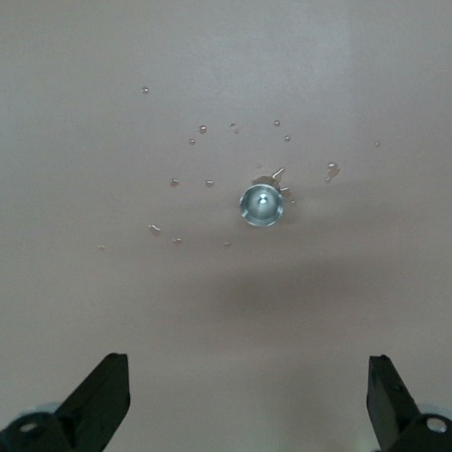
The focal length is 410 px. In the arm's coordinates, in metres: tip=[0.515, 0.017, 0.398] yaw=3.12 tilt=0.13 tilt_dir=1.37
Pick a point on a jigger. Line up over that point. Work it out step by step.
Jigger: pixel (263, 206)
Spot straight below the gripper: (273, 205)
Error right in the image ≈ -0.012 m
Error up in the image ≈ 0.000 m
Image right, in the arm's axes = (cos(yaw), sin(yaw)) = (cos(3.12), sin(3.12)) = (-1.000, 0.022)
Image up, in the arm's axes = (-sin(yaw), cos(yaw)) = (-0.022, -1.000)
Move = error right × image right + error up × image up = -0.012 × (-1.000, 0.022) + 0.000 × (-0.022, -1.000) = (0.012, 0.000) m
Target = tip + move = (0.515, 0.017) + (0.012, 0.000) = (0.527, 0.017) m
Distance to move = √(0.012² + 0.000²) = 0.012 m
Already lined up (within 0.02 m)? 0.012 < 0.02, so yes
